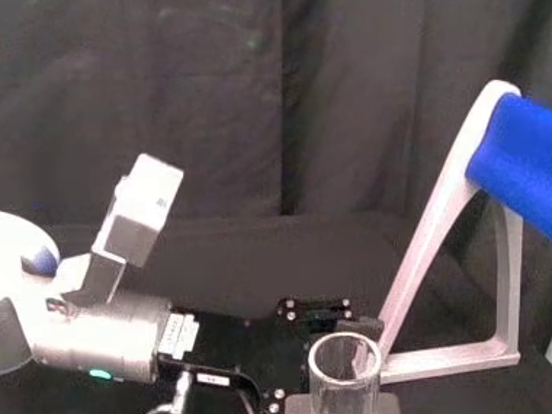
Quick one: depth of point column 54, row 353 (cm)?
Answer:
36.2 centimetres
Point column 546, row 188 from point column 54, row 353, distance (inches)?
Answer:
13.0 inches
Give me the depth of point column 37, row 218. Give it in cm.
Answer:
79.5 centimetres
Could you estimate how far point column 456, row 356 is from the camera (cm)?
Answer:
54.6 centimetres
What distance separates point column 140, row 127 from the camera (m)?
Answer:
0.755 metres
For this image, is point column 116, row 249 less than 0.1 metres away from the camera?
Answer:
No
